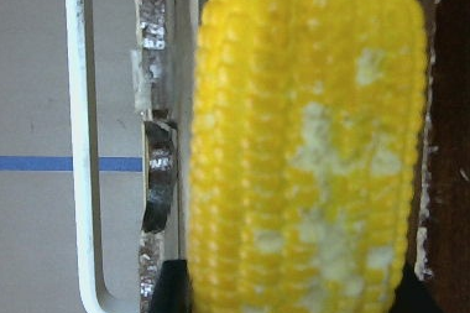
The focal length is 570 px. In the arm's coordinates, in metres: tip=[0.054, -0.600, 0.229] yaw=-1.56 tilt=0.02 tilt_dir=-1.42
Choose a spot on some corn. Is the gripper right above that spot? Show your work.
Corn: pixel (312, 53)
Going straight down, the gripper lands at: (281, 289)
Gap right in the picture ≈ 0.005 m
Gap up in the picture ≈ 0.068 m
Picture right, in the arm's axes = (cos(yaw), sin(yaw)) = (cos(-1.56), sin(-1.56)) = (0.011, -1.000)
Picture up, in the arm's axes = (-sin(yaw), cos(yaw)) = (1.000, 0.011)
Move = gap right × picture right + gap up × picture up = 0.005 × (0.011, -1.000) + 0.068 × (1.000, 0.011) = (0.068, -0.004) m
New position = tip + move = (0.054, -0.600) + (0.068, -0.004) = (0.122, -0.604) m
Length of the move = √(0.068² + (-0.004)²) = 0.068 m
Lined up (within 0.02 m)? 0.068 ≥ 0.02, so no
